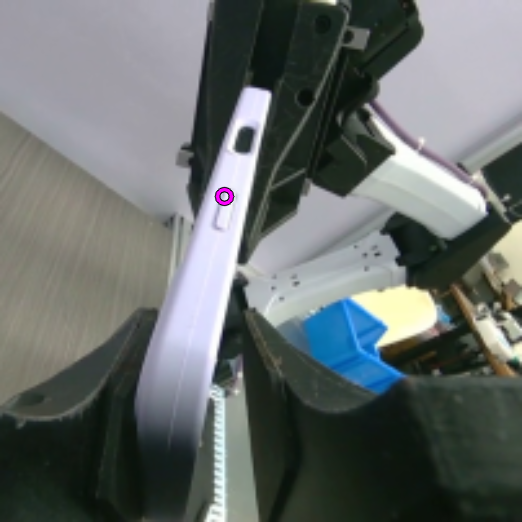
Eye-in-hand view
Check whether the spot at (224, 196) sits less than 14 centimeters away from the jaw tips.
yes
